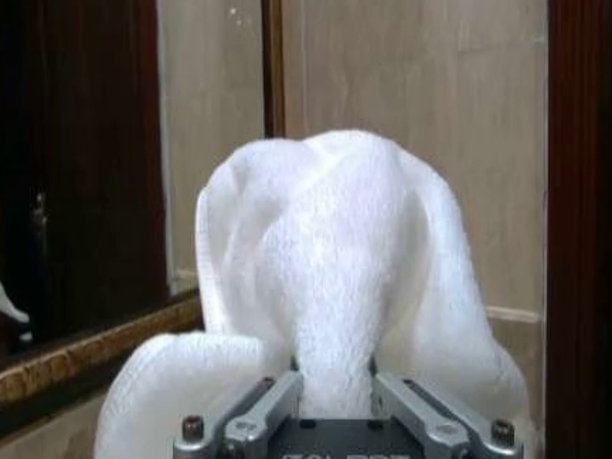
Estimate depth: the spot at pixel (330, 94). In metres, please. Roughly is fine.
0.78
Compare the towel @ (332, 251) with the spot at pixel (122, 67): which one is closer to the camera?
towel @ (332, 251)
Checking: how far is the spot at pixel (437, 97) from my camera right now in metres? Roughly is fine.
0.70
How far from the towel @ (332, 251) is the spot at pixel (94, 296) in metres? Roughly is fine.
1.15
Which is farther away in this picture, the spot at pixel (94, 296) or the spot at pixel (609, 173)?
spot at pixel (94, 296)
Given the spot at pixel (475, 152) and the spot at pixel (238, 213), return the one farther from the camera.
spot at pixel (475, 152)
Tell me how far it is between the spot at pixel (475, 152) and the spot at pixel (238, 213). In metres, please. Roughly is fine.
0.50
